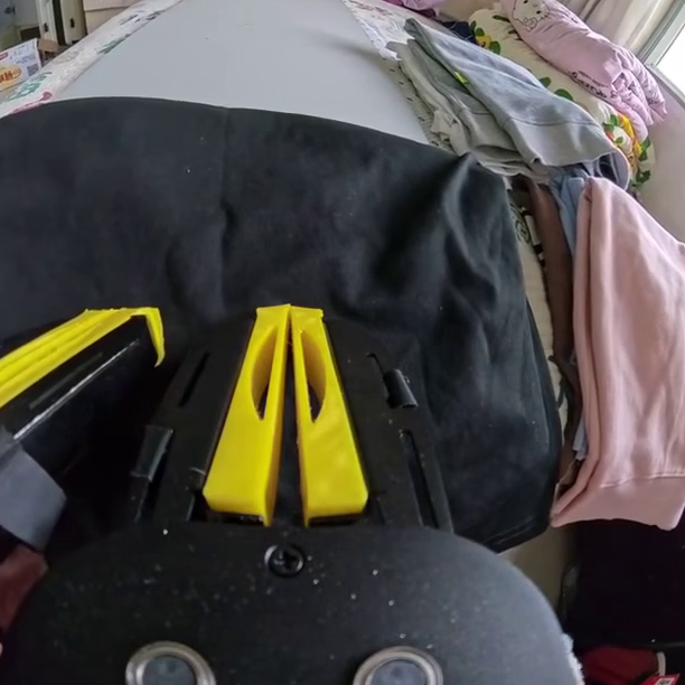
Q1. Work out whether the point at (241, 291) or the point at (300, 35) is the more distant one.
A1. the point at (300, 35)

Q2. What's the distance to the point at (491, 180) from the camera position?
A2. 0.301 meters

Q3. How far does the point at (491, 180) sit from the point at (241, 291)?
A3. 0.296 meters

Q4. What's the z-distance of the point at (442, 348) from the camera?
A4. 0.223 meters

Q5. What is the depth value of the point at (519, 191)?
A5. 0.433 meters

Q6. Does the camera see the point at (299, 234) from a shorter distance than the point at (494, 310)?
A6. yes

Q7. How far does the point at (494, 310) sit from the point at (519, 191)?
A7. 0.324 meters

